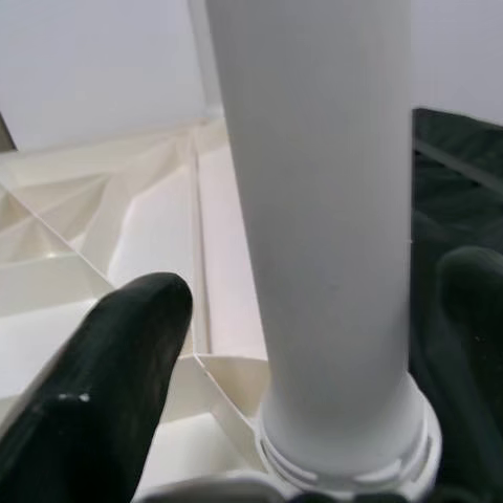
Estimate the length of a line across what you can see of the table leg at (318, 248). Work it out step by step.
True span ≈ 3.1 cm
Edges: (249, 253), (411, 242)
Span in the image = √((411 − 249)² + (253 − 242)²) = 162 px
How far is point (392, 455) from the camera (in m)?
0.085
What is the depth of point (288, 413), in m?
0.089
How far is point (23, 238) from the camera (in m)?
0.285
